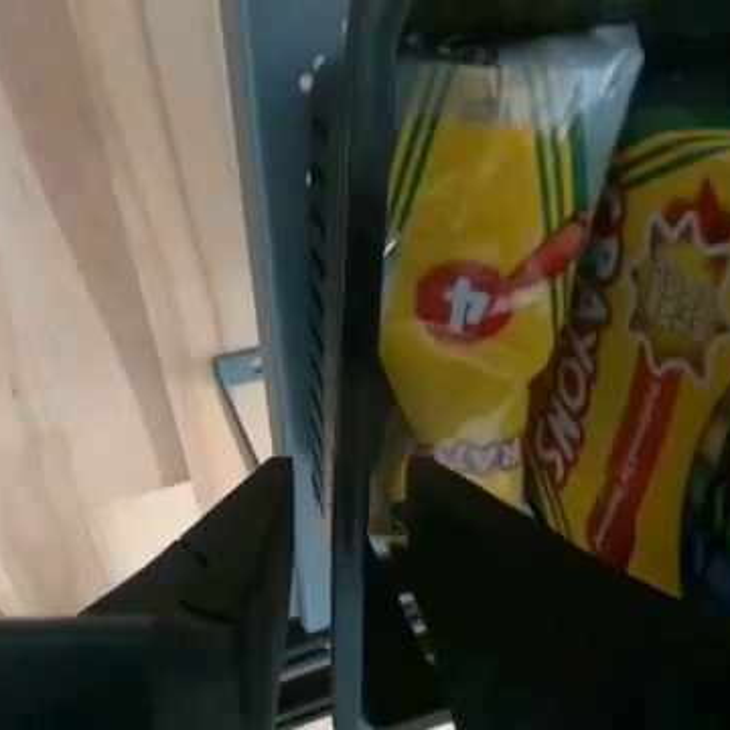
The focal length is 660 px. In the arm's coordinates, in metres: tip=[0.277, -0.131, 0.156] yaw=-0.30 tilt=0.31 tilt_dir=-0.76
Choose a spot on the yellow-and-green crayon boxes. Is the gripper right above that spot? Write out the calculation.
Yellow-and-green crayon boxes: pixel (668, 343)
Spot straight below the gripper: (315, 402)
Gap right in the picture ≈ 0.037 m
Gap up in the picture ≈ 0.028 m
Picture right, in the arm's axes = (cos(yaw), sin(yaw)) = (cos(-0.30), sin(-0.30)) = (0.955, -0.296)
Picture up, in the arm's axes = (-sin(yaw), cos(yaw)) = (0.296, 0.955)
Move = gap right * picture right + gap up * picture up = 0.037 * (0.955, -0.296) + 0.028 * (0.296, 0.955) = (0.044, 0.016) m
New position = tip + move = (0.277, -0.131) + (0.044, 0.016) = (0.321, -0.115) m
Distance to move = sqrt(0.044^2 + 0.016^2) = 0.047 m
Lined up (within 0.02 m)? 0.047 >= 0.02, so no
